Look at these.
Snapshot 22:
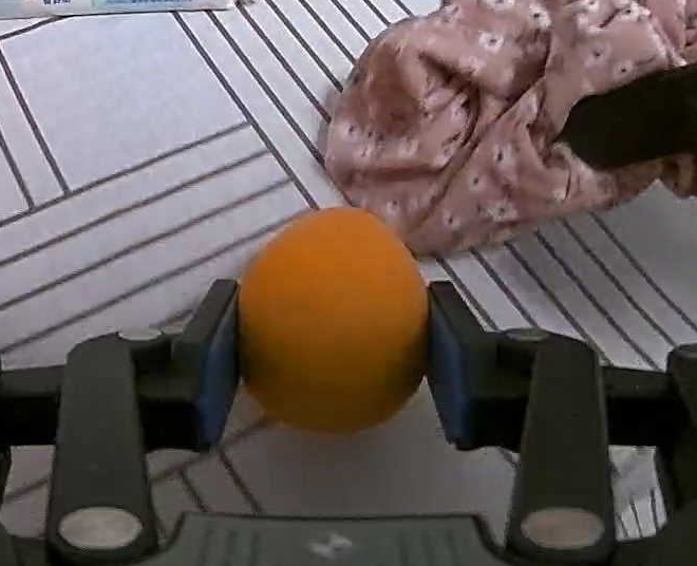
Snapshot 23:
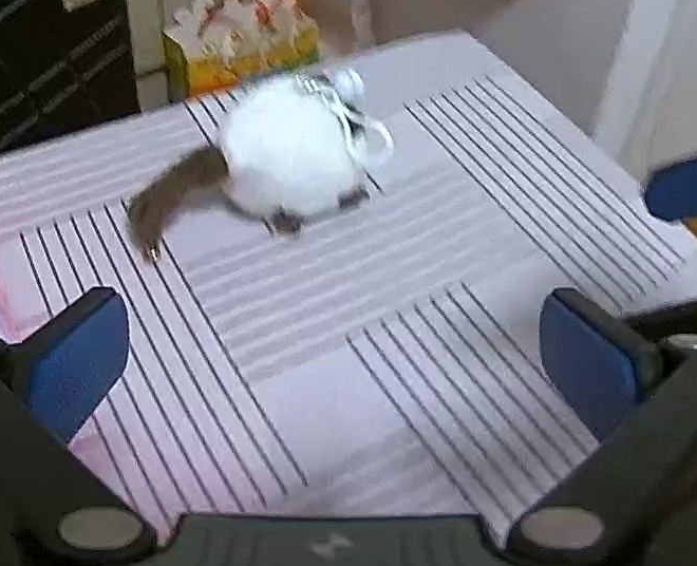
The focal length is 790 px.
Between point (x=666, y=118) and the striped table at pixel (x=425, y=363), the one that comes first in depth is the striped table at pixel (x=425, y=363).
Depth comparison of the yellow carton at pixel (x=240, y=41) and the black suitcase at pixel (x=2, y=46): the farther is the yellow carton.
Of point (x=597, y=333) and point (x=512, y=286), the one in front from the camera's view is point (x=597, y=333).
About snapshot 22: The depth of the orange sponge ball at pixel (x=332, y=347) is 0.132 m.
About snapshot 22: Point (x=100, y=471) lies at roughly 0.074 m from the camera.
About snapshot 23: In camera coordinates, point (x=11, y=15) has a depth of 0.815 m.
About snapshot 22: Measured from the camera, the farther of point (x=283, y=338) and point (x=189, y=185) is point (x=189, y=185).
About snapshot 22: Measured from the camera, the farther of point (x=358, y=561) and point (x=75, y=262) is point (x=75, y=262).
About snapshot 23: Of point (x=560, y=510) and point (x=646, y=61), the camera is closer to point (x=560, y=510).
